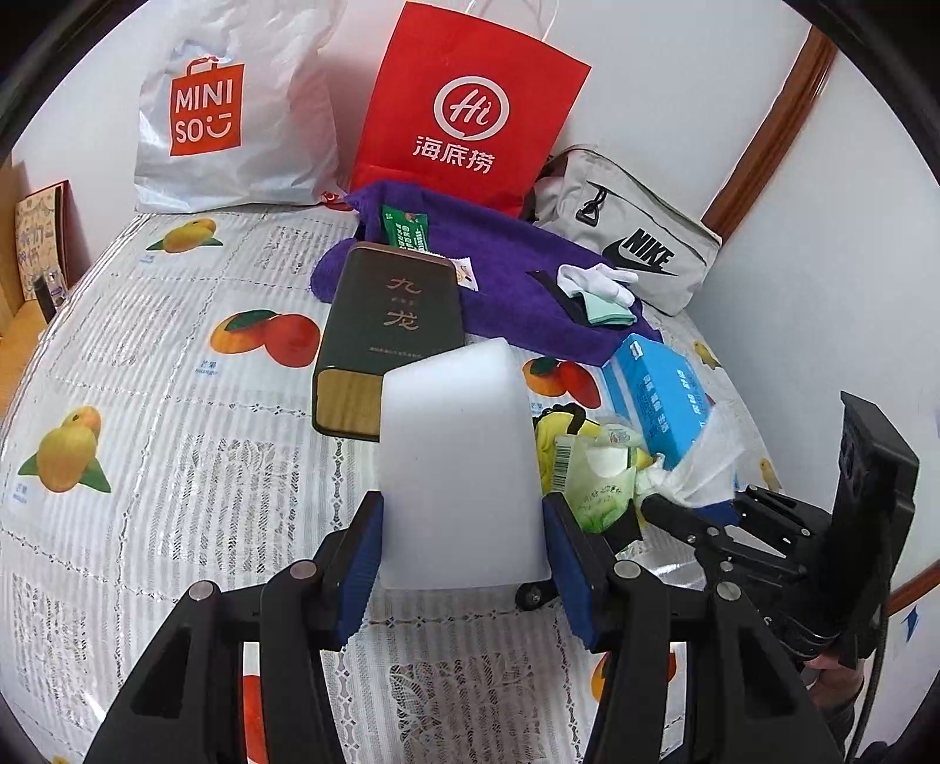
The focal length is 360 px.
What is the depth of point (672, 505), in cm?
17.4
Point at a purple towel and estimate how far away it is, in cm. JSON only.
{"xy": [510, 306], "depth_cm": 28.6}
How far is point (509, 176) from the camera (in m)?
0.382
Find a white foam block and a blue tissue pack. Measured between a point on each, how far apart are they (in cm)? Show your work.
White foam block: at (458, 468), depth: about 10.8 cm
Blue tissue pack: at (644, 369), depth: about 28.3 cm
Offset in the image plane: about 16.5 cm
Depth offset = 28.3 - 10.8 = 17.5 cm
Straight-line distance = sqrt(offset in the image plane^2 + depth offset^2) = sqrt(16.5^2 + 17.5^2) = 24.1 cm
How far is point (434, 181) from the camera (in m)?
0.380
